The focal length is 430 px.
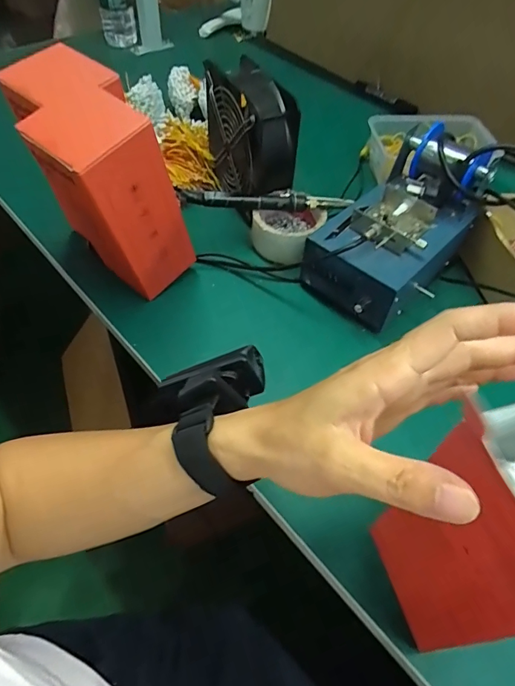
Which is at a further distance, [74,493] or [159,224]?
[159,224]

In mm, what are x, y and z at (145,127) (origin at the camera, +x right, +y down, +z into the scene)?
(-86, -167, 333)

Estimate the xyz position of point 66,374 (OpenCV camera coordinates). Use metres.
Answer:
(-0.457, 0.075, 1.030)

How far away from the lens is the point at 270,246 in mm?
512

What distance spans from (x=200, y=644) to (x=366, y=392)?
359 millimetres

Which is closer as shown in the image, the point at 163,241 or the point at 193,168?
the point at 163,241

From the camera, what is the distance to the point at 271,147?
486mm

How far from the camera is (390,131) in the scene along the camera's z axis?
0.634m

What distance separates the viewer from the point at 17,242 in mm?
1274

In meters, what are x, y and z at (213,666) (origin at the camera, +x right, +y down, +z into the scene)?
(-0.042, 0.305, 0.404)

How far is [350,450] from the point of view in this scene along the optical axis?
191 millimetres

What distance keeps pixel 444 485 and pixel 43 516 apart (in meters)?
0.249

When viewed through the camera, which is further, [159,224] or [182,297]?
[182,297]

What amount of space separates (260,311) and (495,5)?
31.79 inches

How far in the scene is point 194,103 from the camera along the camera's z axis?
0.700 metres

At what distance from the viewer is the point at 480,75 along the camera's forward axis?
0.925 metres

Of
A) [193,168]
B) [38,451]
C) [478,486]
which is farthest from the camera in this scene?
[193,168]

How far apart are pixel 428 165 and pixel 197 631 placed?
540 millimetres

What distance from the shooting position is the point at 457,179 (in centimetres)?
44.2

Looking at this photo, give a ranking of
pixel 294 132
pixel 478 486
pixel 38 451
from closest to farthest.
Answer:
1. pixel 478 486
2. pixel 38 451
3. pixel 294 132

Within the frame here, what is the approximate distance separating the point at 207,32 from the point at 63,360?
2.586 ft

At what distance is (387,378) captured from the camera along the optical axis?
8.00 inches

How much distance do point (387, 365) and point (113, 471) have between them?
0.179 m
